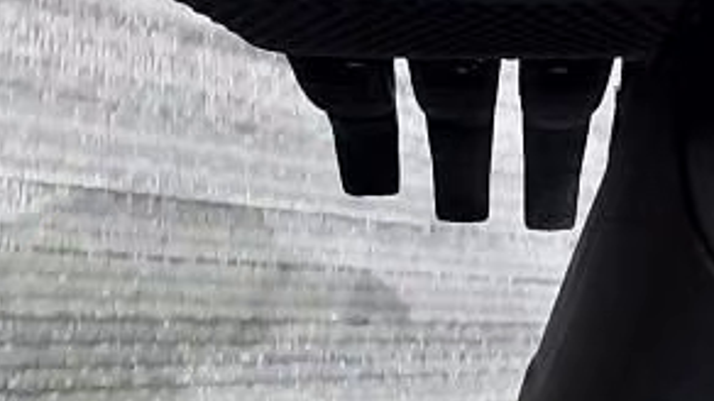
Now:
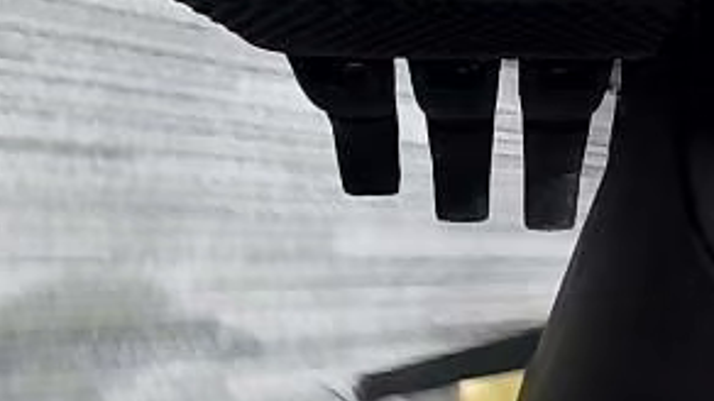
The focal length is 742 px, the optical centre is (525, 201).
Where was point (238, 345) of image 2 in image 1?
hidden
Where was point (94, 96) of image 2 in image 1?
hidden
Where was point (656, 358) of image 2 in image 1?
on the gripper
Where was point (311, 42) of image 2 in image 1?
on the gripper
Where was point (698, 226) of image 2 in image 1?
on the gripper
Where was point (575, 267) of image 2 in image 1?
on the gripper
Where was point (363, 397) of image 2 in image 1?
out of view
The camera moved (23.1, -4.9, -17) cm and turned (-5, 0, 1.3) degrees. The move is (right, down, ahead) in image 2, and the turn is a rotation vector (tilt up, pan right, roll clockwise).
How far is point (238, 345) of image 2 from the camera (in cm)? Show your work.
Same point in image 1: hidden, so can't triangulate
Estimated depth ≈ 57.0 cm
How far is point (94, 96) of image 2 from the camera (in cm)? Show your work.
Same point in image 1: hidden, so can't triangulate
Estimated depth ≈ 55.1 cm
